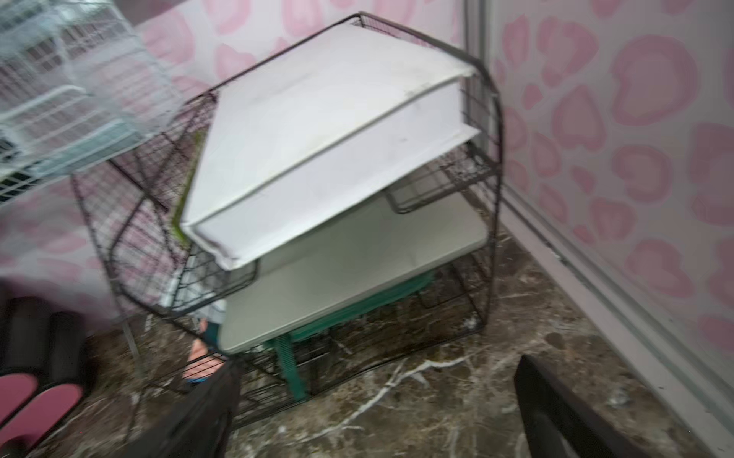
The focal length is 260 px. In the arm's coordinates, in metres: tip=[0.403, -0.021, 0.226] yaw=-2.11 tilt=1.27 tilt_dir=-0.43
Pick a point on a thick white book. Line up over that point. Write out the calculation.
Thick white book: at (325, 131)
Where the gripper would land: (445, 457)
Offset right in the image ~ -0.014 m
Offset up in the image ~ 0.107 m
Image right, in the arm's axes = (cos(yaw), sin(yaw)) = (cos(-2.11), sin(-2.11)) = (-0.513, -0.858)
Image up, in the arm's axes = (-sin(yaw), cos(yaw)) = (0.858, -0.513)
Move = offset right * image right + offset up * image up = -0.014 * (-0.513, -0.858) + 0.107 * (0.858, -0.513) = (0.099, -0.043) m
Goal = tip + move = (0.403, -0.021) + (0.099, -0.043) = (0.502, -0.064) m
Length of the move = sqrt(0.099**2 + (-0.043)**2) = 0.108 m
Lined up to begin with (within 0.02 m)? 0.108 >= 0.02, so no
